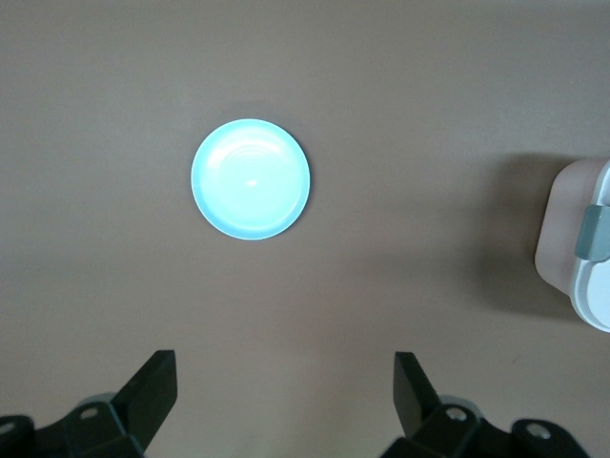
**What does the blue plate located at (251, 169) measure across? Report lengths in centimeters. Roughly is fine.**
18

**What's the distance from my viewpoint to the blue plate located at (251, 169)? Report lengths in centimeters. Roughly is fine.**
58

